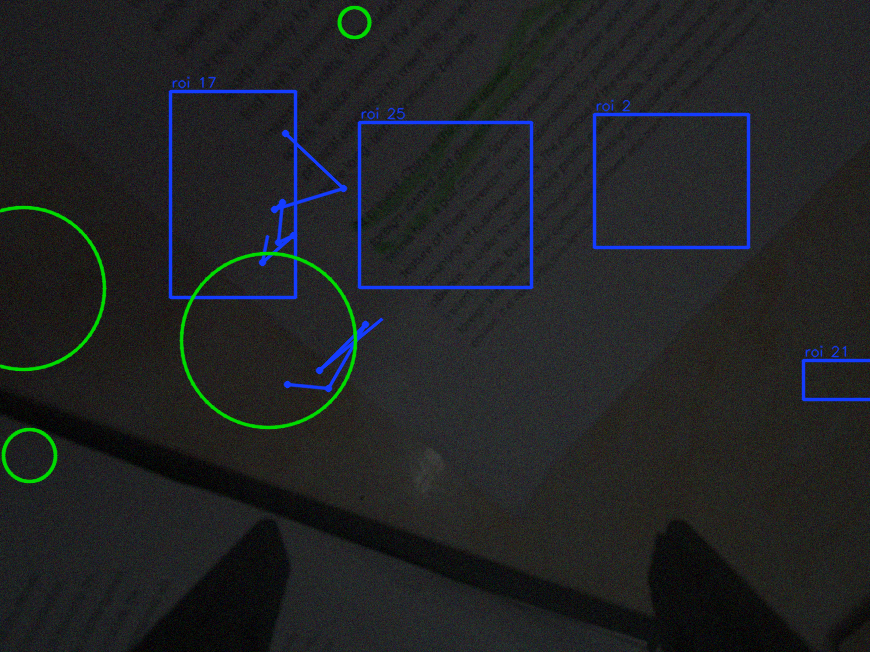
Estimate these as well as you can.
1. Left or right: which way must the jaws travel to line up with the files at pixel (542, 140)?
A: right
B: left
A
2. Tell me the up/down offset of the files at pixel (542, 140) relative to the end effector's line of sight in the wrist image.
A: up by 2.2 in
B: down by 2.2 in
A
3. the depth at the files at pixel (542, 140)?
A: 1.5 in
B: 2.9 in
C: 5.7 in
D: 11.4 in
C
